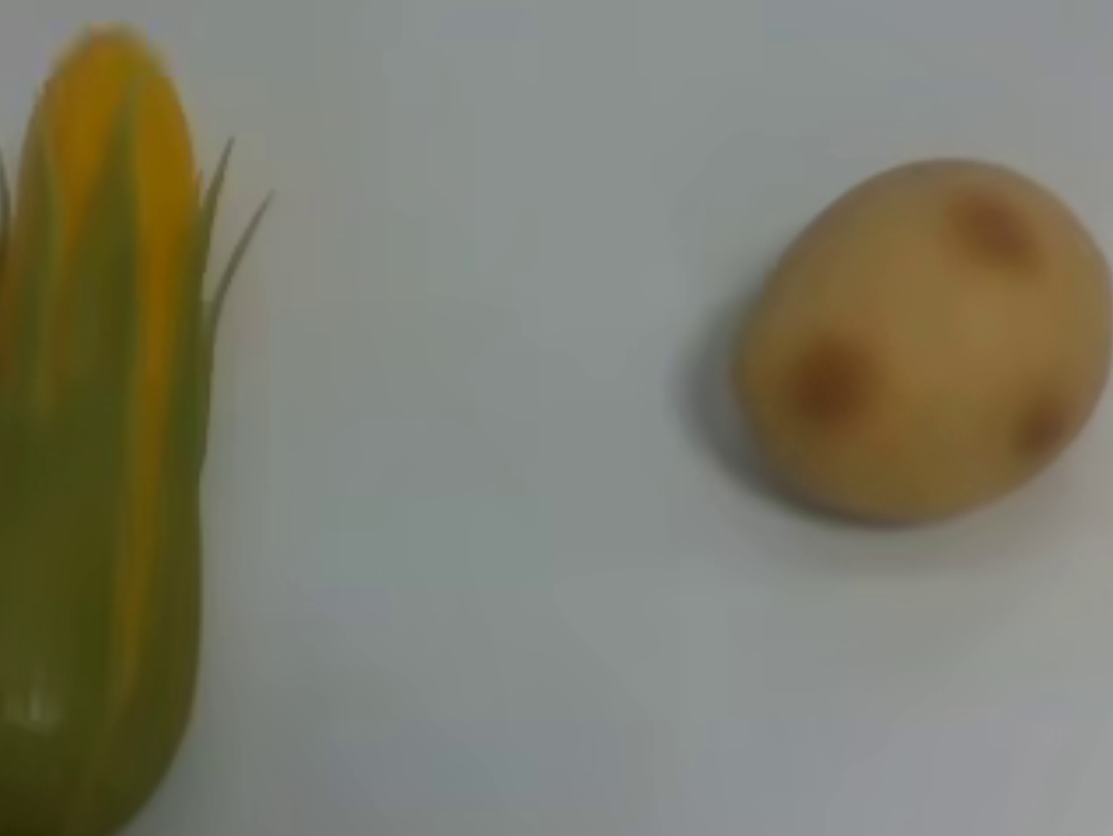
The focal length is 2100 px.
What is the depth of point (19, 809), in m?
0.375
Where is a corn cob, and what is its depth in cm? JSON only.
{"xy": [75, 456], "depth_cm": 40.2}
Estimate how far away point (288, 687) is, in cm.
41.8
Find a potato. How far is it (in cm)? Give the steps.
Location: (922, 337)
Edges: (783, 491), (1068, 207)
Size in the image = sqrt((1068 - 783)^2 + (491 - 207)^2) = 402 px
True size: about 7.7 cm
Depth = focal length * true size / size in the image = 2100 * 7.7 / 402 = 40.2 cm
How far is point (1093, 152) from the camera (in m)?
0.468
